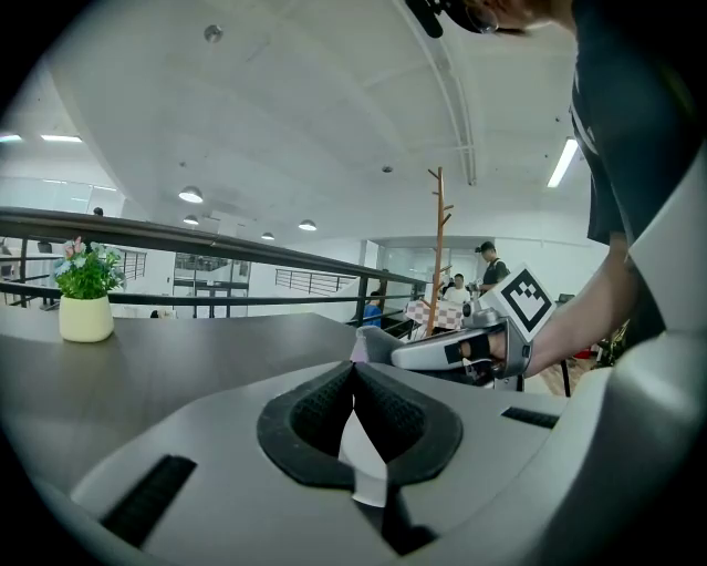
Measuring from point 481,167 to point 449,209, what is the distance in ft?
3.894

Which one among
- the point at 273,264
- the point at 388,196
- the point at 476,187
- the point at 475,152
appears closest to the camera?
the point at 273,264

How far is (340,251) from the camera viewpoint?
5.478 m

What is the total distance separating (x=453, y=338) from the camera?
151 millimetres

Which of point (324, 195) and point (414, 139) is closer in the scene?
point (414, 139)

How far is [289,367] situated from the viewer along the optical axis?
285mm

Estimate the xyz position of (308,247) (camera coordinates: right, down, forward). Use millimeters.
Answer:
(-1717, -1341, 6143)

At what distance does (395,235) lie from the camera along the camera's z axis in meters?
4.294

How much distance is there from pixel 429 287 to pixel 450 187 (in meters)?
2.995

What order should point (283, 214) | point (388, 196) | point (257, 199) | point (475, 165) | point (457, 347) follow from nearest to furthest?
point (457, 347)
point (475, 165)
point (388, 196)
point (257, 199)
point (283, 214)

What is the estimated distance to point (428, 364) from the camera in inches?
6.10

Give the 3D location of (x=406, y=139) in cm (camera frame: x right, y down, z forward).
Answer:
(99.5, -269.9, 247.5)

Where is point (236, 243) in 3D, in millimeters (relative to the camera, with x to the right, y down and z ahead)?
(-440, -148, 546)

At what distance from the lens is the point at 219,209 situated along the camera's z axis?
4.937 meters

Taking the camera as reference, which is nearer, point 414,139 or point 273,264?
point 273,264

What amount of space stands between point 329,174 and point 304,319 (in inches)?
175.34

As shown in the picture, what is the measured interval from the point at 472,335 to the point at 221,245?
717 mm

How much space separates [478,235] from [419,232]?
1379 mm

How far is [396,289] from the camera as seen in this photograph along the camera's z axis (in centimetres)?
524.9

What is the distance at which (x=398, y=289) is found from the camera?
17.183 ft

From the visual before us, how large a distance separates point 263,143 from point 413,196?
378.3cm

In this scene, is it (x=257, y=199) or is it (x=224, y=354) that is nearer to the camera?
(x=224, y=354)

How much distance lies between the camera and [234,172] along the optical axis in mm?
3501
